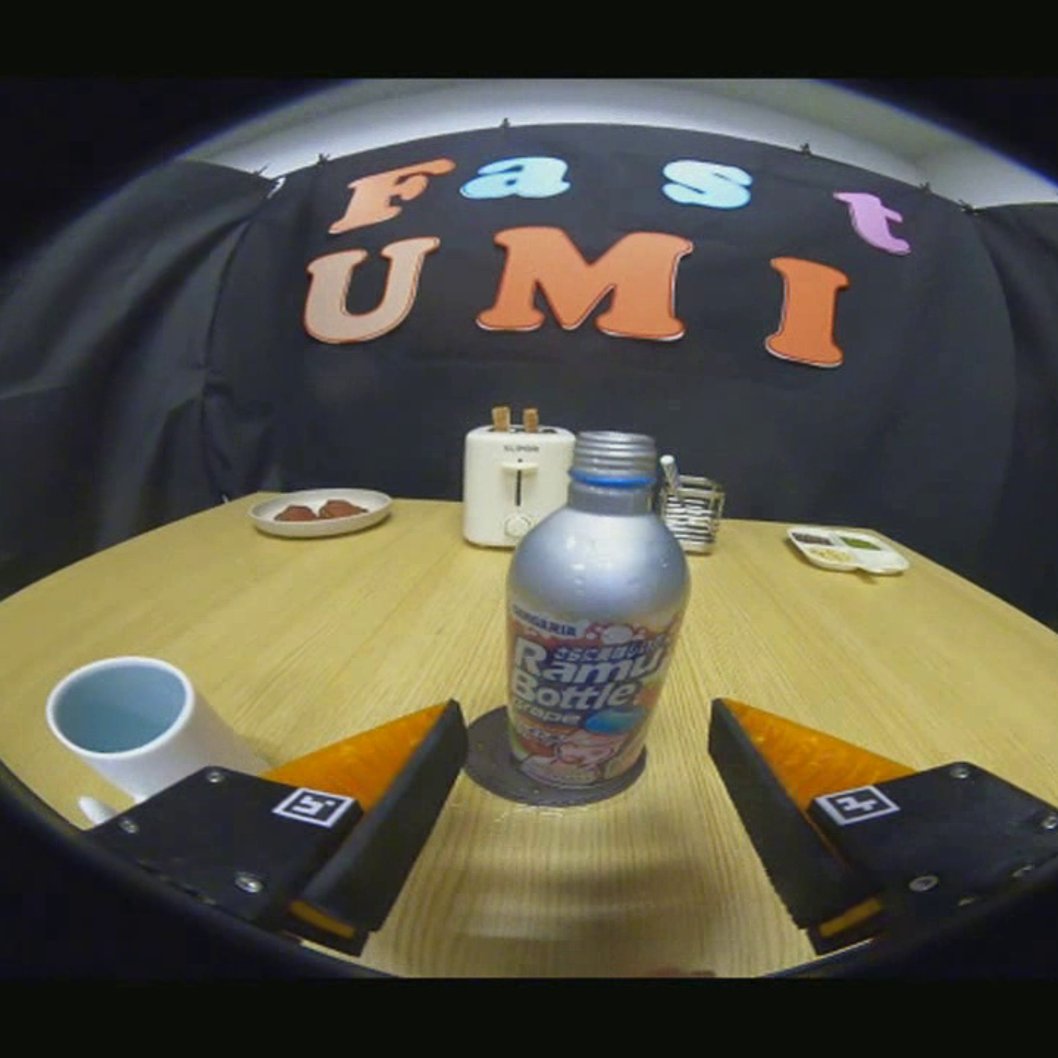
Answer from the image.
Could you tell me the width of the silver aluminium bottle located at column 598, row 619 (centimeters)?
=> It's about 5.7 centimeters across.
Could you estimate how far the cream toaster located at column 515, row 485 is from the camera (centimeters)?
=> 49.4 centimeters.
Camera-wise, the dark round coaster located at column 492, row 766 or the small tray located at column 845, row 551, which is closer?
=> The dark round coaster sits closer.
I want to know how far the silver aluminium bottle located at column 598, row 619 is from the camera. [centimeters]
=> About 14.3 centimeters from the camera.
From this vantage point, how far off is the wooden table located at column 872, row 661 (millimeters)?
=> 311 millimeters, roughly.
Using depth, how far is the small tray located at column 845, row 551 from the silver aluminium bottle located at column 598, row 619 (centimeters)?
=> About 50.6 centimeters.
